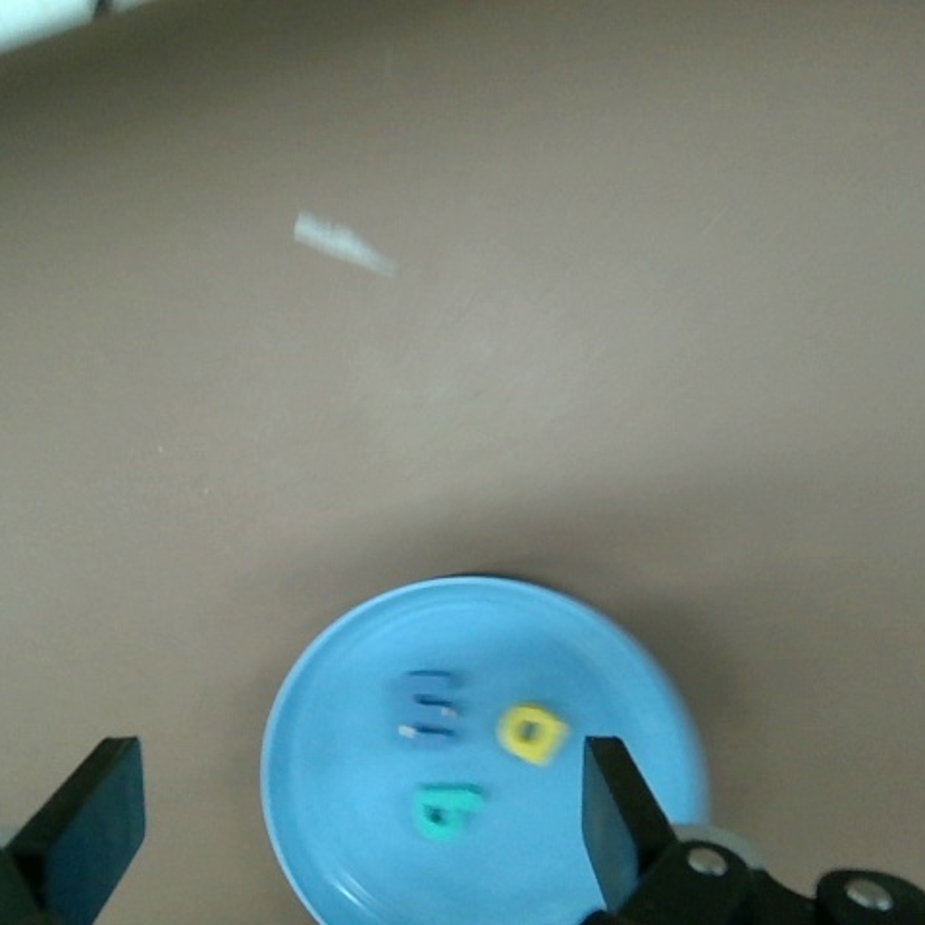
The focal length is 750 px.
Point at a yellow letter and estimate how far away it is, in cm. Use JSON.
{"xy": [530, 733], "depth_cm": 34.9}
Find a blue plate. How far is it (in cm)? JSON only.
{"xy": [349, 850], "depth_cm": 36.0}
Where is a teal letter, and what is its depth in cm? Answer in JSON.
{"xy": [444, 812], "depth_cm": 35.4}
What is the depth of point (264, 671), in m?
0.374
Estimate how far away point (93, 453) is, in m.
0.381
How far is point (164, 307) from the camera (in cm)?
37.4
